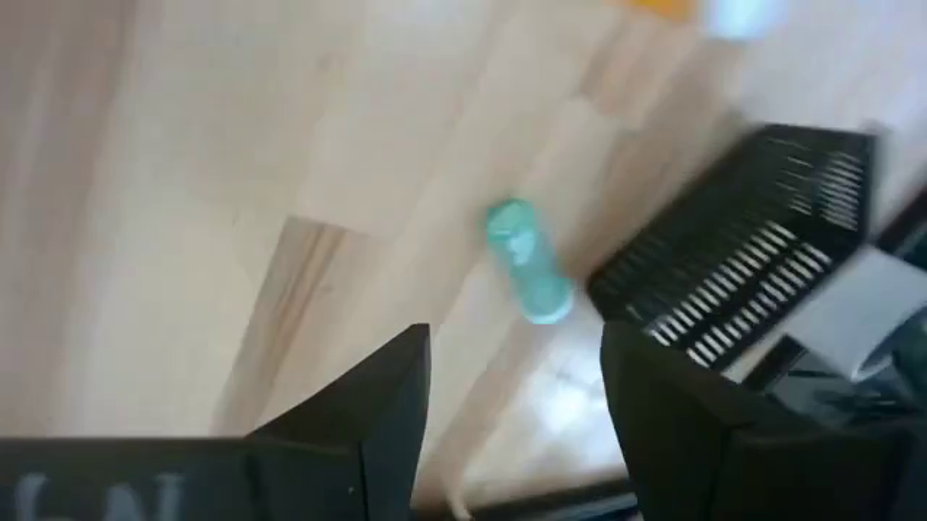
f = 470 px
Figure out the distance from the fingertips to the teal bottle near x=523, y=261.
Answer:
About 0.118 m.
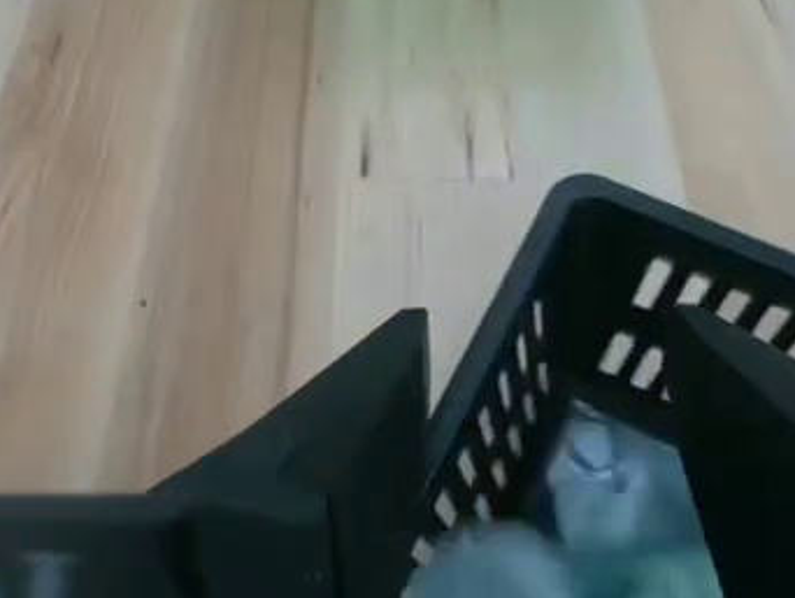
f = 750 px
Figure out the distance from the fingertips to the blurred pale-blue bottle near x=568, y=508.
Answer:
About 0.057 m.
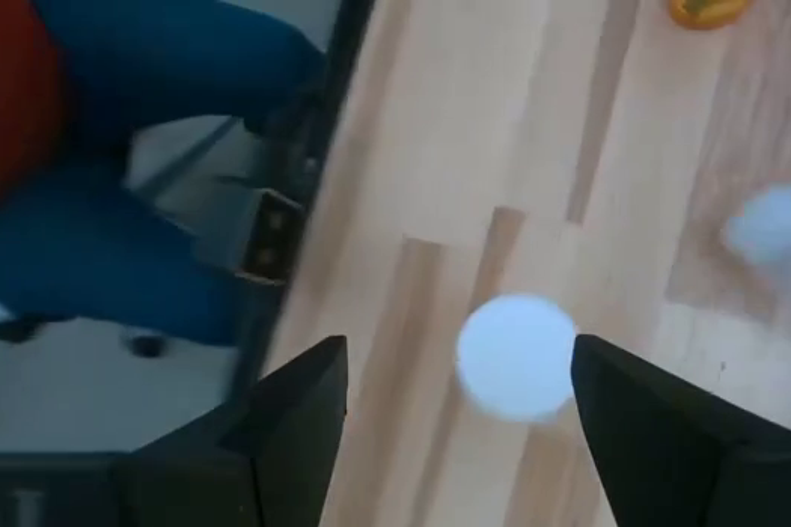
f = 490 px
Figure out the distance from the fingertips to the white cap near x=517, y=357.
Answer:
About 0.059 m.
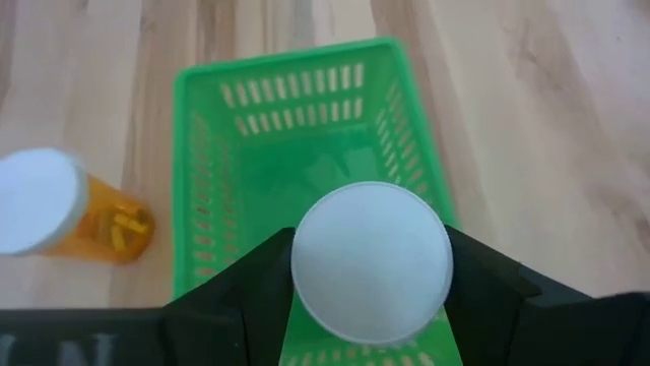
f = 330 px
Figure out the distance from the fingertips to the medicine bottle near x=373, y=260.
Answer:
About 0.024 m.
